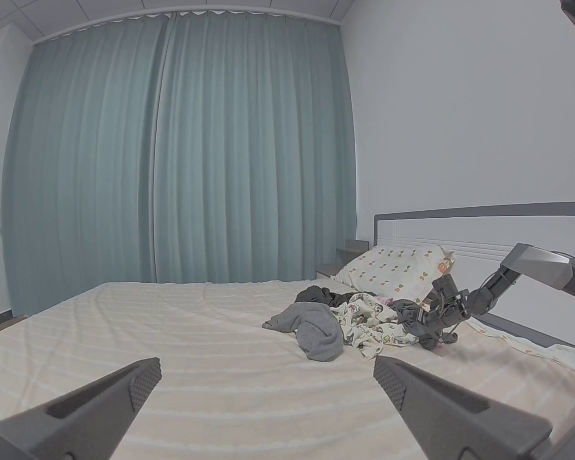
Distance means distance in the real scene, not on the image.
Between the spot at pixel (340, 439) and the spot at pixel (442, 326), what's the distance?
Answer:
Measured point to point, the spot at pixel (340, 439) and the spot at pixel (442, 326) are 38.7 centimetres apart.
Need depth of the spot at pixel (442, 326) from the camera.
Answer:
The spot at pixel (442, 326) lies at roughly 50.1 centimetres from the camera.
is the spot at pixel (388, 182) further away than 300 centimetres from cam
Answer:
No.
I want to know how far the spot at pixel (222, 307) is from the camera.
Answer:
The range from the camera to the spot at pixel (222, 307) is 95.4 centimetres.
